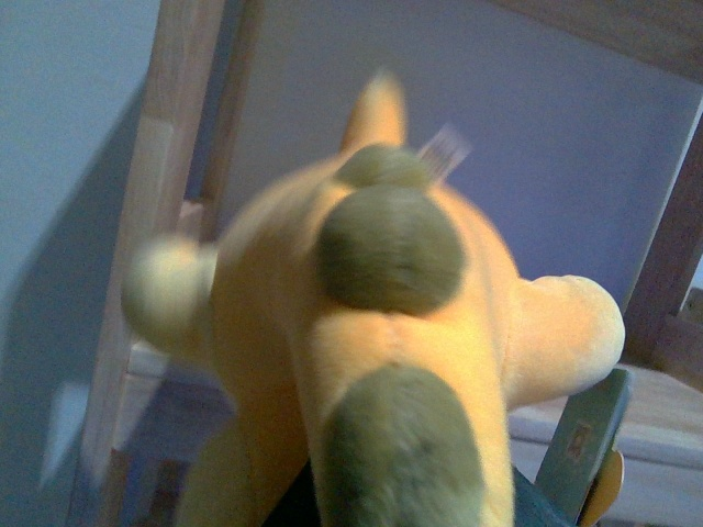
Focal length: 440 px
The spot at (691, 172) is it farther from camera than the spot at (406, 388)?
Yes
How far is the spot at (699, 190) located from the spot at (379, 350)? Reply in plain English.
My estimate is 71.3 cm.
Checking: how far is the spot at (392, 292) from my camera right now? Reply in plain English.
Somewhere near 6.4 cm.
